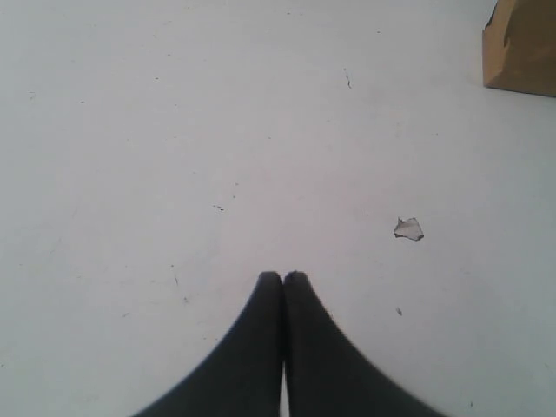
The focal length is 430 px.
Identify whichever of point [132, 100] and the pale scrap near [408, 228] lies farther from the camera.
Point [132, 100].
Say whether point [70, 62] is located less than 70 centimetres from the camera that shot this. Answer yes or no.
Yes.
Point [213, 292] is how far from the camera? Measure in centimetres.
Approximately 27.1 centimetres.
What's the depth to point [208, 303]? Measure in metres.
Approximately 0.266 metres.
